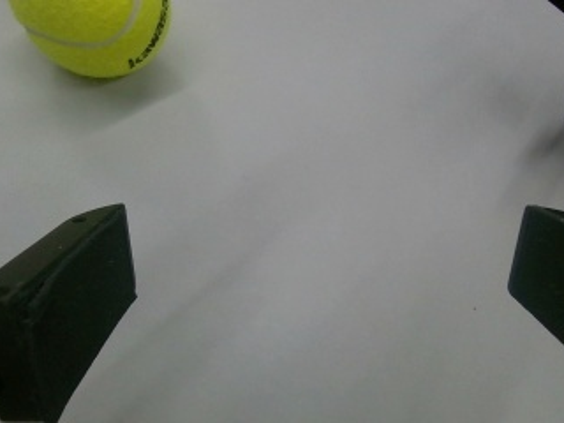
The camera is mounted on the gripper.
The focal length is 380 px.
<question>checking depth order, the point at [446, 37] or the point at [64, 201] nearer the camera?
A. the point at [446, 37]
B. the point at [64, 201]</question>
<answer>B</answer>
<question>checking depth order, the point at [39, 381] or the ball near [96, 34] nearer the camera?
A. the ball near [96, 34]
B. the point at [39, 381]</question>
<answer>B</answer>
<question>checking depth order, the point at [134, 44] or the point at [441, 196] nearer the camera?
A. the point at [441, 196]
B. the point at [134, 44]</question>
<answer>B</answer>
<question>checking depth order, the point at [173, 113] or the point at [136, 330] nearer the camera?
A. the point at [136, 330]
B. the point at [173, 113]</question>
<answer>A</answer>
